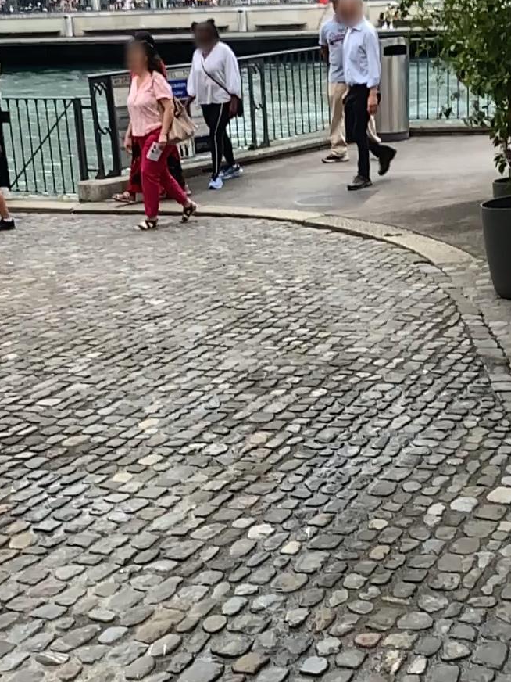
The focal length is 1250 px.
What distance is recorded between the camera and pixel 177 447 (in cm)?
496

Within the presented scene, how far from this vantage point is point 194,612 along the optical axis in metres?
3.53

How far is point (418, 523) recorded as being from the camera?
4113mm

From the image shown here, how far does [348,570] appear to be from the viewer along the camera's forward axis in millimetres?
3768
